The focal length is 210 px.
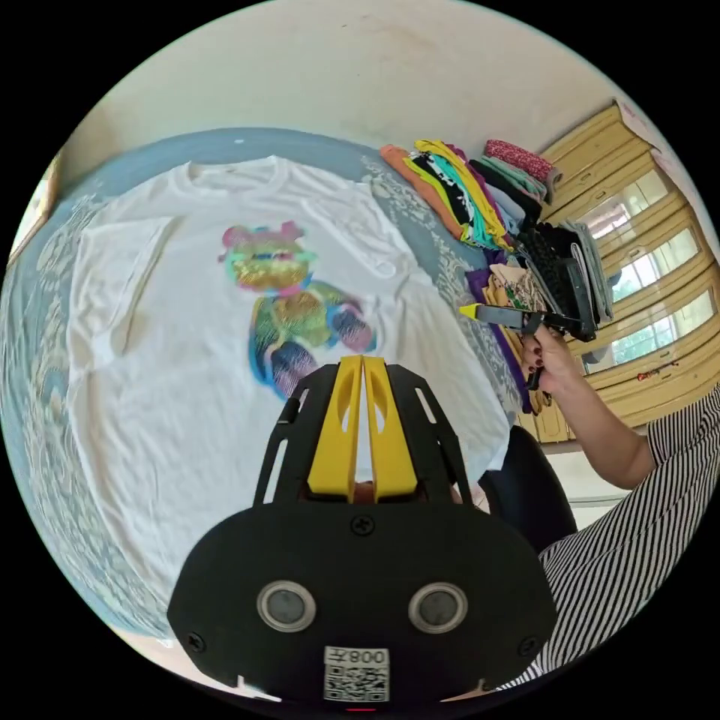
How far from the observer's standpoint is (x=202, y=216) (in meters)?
0.266

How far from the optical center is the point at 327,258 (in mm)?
363

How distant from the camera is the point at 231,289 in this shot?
25.5 cm

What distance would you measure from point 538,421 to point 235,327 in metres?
2.560

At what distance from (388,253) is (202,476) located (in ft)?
1.718

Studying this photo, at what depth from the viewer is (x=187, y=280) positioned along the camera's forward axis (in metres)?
0.221

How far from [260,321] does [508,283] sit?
2.379 ft

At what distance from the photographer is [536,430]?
1.695 m

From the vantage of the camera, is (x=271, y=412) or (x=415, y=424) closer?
(x=415, y=424)

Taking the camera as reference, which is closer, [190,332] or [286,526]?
[286,526]

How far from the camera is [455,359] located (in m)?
0.438

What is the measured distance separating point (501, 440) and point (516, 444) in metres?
0.072

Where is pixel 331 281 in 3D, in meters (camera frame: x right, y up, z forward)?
(-0.054, 0.149, 0.349)

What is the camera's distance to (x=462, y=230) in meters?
0.625

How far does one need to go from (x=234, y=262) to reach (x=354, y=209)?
0.351m

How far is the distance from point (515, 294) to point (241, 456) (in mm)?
811

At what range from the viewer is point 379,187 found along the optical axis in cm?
55.8

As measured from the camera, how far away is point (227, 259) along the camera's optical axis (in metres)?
0.265

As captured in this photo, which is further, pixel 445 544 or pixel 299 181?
pixel 299 181

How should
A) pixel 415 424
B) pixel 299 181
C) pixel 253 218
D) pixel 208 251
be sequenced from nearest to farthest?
pixel 415 424 < pixel 208 251 < pixel 253 218 < pixel 299 181

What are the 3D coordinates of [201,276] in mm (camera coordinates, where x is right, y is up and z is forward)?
(-230, 129, 233)

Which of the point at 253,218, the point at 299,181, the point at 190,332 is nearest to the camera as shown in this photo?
the point at 190,332

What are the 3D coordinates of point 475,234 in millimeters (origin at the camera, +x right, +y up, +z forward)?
(396, 460, 586)
